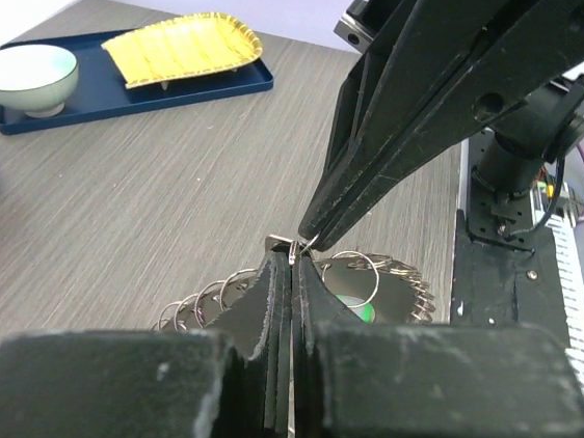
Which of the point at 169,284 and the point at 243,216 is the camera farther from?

the point at 243,216

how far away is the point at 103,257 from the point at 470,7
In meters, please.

0.370m

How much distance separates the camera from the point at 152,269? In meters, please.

0.381m

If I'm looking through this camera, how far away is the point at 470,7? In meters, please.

0.109m

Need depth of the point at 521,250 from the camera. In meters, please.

0.418m

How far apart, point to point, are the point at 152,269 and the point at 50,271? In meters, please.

0.091m

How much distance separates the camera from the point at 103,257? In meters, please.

0.386m

